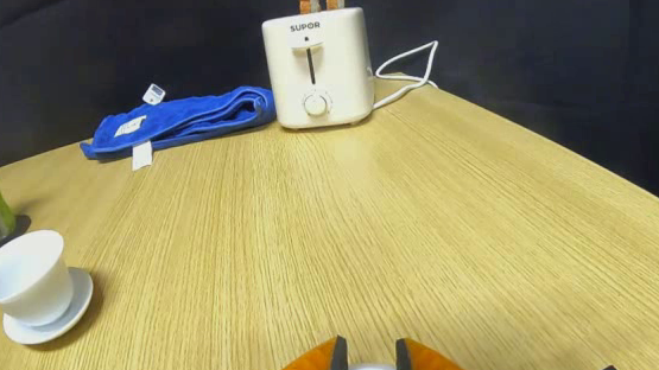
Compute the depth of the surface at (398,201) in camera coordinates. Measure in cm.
Estimated at 30.7 centimetres.
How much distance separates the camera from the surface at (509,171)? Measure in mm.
Approximately 323 millimetres.
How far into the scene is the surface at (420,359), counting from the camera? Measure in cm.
The depth is 11.9 centimetres.
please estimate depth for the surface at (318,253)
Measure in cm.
Somewhere near 25.6 centimetres.
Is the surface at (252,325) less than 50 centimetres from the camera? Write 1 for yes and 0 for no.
1
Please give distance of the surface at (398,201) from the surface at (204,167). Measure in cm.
Straight line: 25.4 centimetres.
